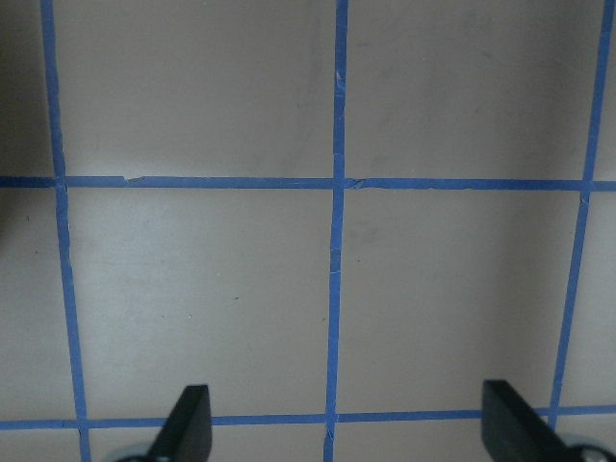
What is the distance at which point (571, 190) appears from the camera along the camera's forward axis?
0.438 metres

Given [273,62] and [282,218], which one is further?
[282,218]

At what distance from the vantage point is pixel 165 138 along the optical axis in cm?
40.2

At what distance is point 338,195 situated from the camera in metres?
0.424

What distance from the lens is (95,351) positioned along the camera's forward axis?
43.9 cm

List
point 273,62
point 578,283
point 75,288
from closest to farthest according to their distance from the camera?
point 273,62, point 75,288, point 578,283

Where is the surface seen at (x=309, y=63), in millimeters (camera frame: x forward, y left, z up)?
(398, 1, 149)

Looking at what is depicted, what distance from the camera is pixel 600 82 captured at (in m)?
0.418

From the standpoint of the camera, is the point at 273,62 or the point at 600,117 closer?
the point at 273,62

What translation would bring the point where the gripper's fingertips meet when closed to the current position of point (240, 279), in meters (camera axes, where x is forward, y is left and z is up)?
(0.274, 0.080, 0.011)

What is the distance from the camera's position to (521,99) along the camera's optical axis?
41.7cm

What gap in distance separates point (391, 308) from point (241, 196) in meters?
0.186

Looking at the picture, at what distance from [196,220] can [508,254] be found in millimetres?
308

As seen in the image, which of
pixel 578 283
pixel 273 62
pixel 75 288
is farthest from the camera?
pixel 578 283

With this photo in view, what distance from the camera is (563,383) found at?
0.482m

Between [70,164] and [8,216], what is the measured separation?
7.7cm

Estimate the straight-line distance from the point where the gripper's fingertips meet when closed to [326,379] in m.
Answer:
0.317

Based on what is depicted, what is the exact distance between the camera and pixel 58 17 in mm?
376

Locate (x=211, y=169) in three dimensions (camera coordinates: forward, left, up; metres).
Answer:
(0.411, 0.091, 0.056)

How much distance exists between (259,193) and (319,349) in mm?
169

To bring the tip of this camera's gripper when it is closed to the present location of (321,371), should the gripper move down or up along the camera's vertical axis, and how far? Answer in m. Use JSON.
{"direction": "down", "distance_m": 0.086}

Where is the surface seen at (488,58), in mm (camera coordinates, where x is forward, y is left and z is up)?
(407, -162, 157)

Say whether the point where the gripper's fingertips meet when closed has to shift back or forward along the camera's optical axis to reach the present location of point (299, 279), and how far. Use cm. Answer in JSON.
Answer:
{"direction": "forward", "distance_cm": 27.8}

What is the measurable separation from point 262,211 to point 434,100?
0.189 meters

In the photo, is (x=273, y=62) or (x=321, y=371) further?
(x=321, y=371)

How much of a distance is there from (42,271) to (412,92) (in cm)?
38.2

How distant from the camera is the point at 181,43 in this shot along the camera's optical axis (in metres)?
0.387
